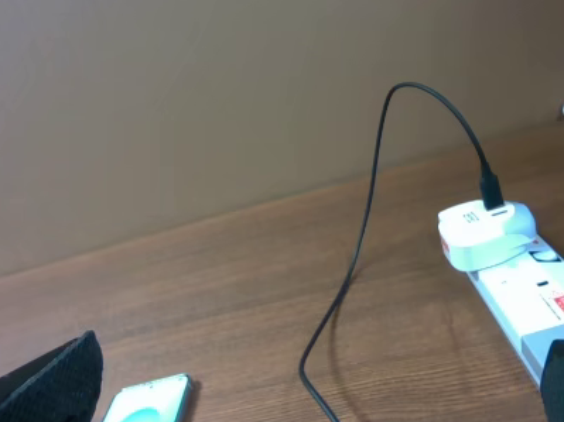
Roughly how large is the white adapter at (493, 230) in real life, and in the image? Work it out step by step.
Actual size ≈ 6.9 cm
Opposite edges: (443, 243), (535, 221)
Size in pixels = √((535 - 443)² + (243 - 221)²) = 95 px
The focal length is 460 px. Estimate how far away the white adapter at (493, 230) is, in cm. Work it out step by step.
Depth = focal length · actual size / size in pixels = 460 · 6.9 / 95 = 33.4 cm
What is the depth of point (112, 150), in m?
0.609
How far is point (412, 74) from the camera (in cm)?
57.1
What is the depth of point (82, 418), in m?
0.088
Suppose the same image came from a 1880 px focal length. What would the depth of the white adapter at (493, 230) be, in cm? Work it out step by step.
Depth = focal length · actual size / size in pixels = 1880 · 6.9 / 95 = 136.5 cm
